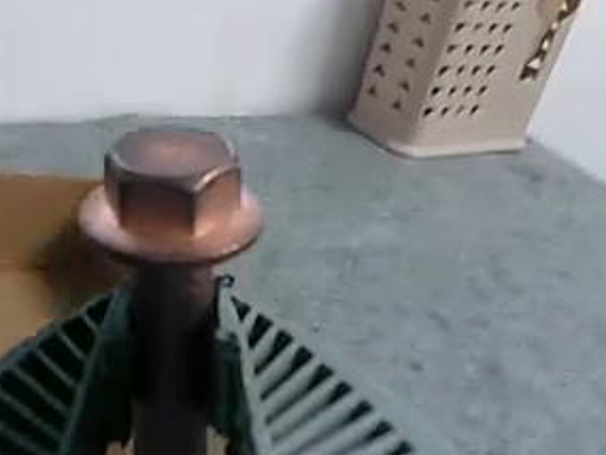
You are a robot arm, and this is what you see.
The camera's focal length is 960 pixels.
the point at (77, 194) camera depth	40.4 centimeters
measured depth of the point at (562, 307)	54.6 centimeters
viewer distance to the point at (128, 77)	58.5 centimeters
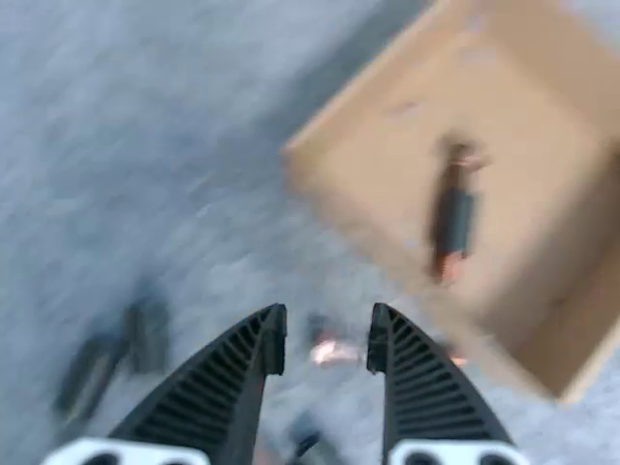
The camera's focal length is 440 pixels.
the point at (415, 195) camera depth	23.5 centimeters
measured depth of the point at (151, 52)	23.8 centimeters
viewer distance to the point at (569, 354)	18.5 centimeters
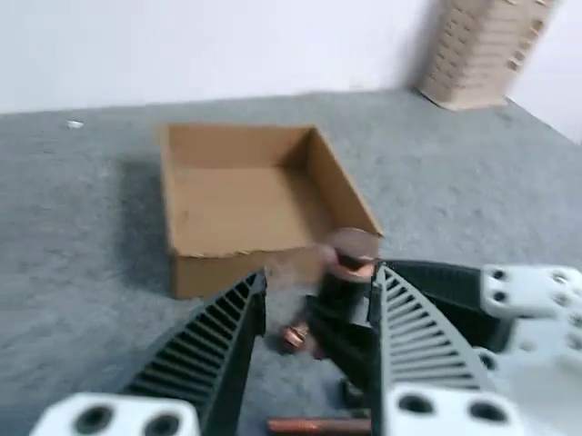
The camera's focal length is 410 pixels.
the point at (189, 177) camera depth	39.1 centimeters
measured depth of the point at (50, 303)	27.2 centimeters
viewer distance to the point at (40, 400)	22.8 centimeters
